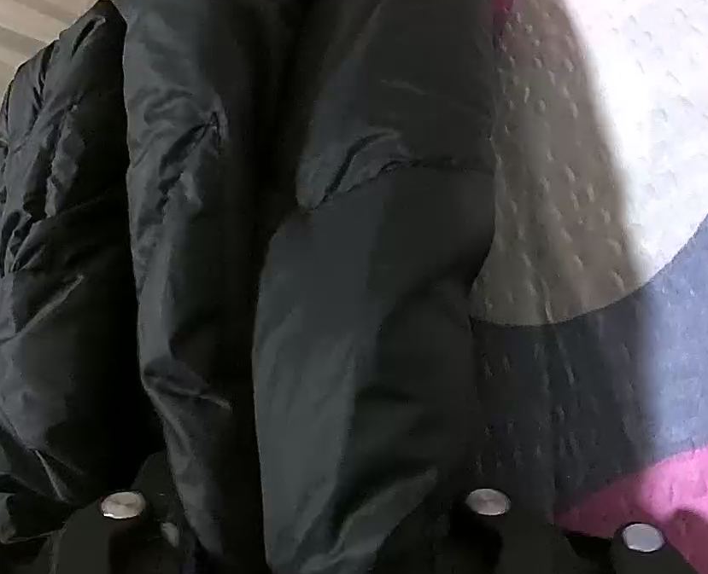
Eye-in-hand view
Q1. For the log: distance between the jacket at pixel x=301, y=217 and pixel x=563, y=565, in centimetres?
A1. 7.9 cm

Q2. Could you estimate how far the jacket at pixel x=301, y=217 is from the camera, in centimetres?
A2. 9.9 cm

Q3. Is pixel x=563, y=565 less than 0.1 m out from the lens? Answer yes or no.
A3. yes

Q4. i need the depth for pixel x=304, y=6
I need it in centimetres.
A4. 11.8 cm

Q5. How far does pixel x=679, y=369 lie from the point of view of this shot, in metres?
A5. 0.086 m

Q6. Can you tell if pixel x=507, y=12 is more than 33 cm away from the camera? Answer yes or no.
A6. no

